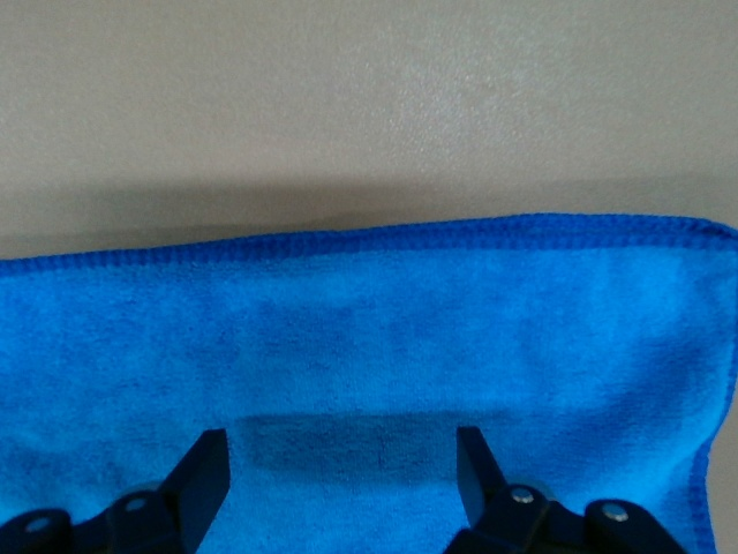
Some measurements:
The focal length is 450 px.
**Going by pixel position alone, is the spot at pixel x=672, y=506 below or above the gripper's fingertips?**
below

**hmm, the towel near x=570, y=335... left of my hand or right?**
right

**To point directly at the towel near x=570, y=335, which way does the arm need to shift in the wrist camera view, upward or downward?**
up

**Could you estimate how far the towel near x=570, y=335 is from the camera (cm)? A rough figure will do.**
15 cm

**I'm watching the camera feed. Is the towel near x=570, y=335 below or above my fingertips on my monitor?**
above

